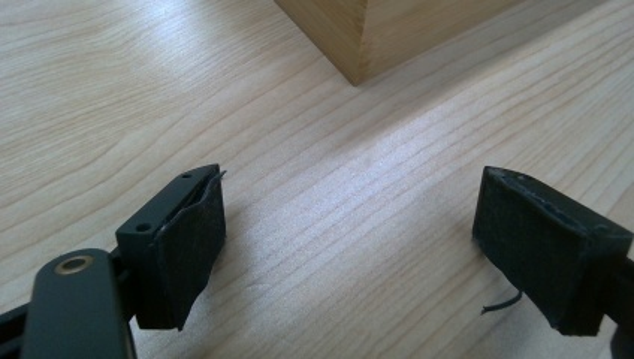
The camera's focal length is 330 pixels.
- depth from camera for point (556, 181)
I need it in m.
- about 0.111 m
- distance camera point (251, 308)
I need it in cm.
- about 9.3 cm
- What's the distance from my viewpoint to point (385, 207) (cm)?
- about 10.6 cm
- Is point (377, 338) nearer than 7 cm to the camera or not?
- nope
